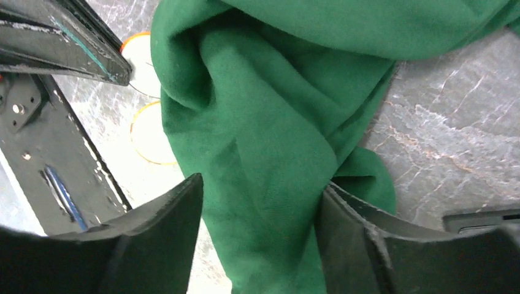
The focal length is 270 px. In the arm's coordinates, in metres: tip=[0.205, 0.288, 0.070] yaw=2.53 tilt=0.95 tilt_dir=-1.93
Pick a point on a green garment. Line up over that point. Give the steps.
Green garment: at (275, 67)
Spot straight below the gripper: (255, 177)
Gap right in the picture ≈ 0.013 m
Gap up in the picture ≈ 0.059 m
Picture right, in the arm's axes = (cos(yaw), sin(yaw)) = (cos(2.53), sin(2.53)) = (-0.819, 0.574)
Picture up, in the arm's axes = (-sin(yaw), cos(yaw)) = (-0.574, -0.819)
Move = gap right · picture right + gap up · picture up = 0.013 · (-0.819, 0.574) + 0.059 · (-0.574, -0.819) = (-0.045, -0.041) m
Goal = tip + move = (0.205, 0.288) + (-0.045, -0.041) = (0.160, 0.247) m
Distance to move = √((-0.045)² + (-0.041)²) = 0.061 m
Lined up to begin with (within 0.02 m)? 0.061 ≥ 0.02, so no
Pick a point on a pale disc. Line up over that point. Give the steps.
Pale disc: at (136, 53)
Spot straight below the gripper: (255, 177)
Gap right in the picture ≈ -0.058 m
Gap up in the picture ≈ 0.068 m
Picture right, in the arm's axes = (cos(yaw), sin(yaw)) = (cos(2.53), sin(2.53)) = (-0.819, 0.574)
Picture up, in the arm's axes = (-sin(yaw), cos(yaw)) = (-0.574, -0.819)
Move = gap right · picture right + gap up · picture up = -0.058 · (-0.819, 0.574) + 0.068 · (-0.574, -0.819) = (0.008, -0.089) m
Goal = tip + move = (0.205, 0.288) + (0.008, -0.089) = (0.213, 0.199) m
Distance to move = √(0.008² + (-0.089)²) = 0.089 m
Lined up to begin with (within 0.02 m)? 0.089 ≥ 0.02, so no
